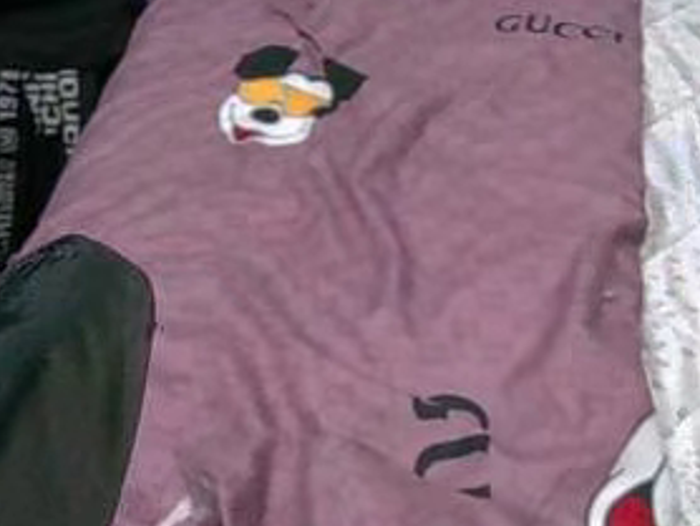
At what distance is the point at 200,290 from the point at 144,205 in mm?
114

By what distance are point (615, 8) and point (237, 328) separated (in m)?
0.406

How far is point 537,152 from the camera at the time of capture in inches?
25.90

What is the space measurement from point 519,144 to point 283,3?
296 mm

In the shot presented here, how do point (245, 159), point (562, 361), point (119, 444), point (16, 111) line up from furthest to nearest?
point (16, 111) > point (245, 159) > point (562, 361) > point (119, 444)

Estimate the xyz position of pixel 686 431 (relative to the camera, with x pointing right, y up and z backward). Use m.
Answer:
(0.170, -0.085, -0.508)

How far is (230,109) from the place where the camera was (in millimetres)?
770

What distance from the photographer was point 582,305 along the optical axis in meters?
0.536

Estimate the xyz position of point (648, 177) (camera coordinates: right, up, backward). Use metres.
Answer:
(0.194, 0.055, -0.653)

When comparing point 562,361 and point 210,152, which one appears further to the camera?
point 210,152

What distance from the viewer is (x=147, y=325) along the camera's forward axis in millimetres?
102

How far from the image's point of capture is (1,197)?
118.3 cm

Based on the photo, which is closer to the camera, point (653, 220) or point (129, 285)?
point (129, 285)

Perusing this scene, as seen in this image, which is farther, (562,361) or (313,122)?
(313,122)

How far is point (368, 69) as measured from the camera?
29.89 inches

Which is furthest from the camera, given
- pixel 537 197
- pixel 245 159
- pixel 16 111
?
pixel 16 111

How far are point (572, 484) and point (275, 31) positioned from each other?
19.79 inches

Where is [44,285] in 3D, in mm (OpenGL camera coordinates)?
(-25, -2, -85)

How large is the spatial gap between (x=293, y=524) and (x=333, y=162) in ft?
1.022

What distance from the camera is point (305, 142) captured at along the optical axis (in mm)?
716

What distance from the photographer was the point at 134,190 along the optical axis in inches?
28.10

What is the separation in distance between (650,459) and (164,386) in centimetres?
25.6

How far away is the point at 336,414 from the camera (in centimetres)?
52.1
